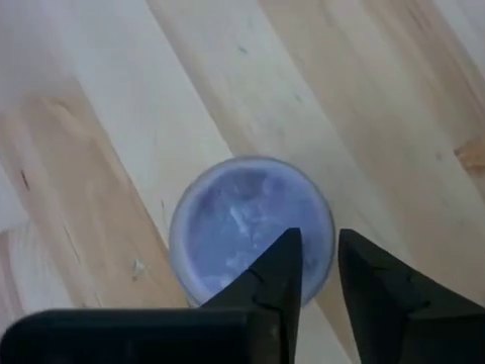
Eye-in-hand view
gap fingertips the purple cup @ (252, 232) (mm): 24
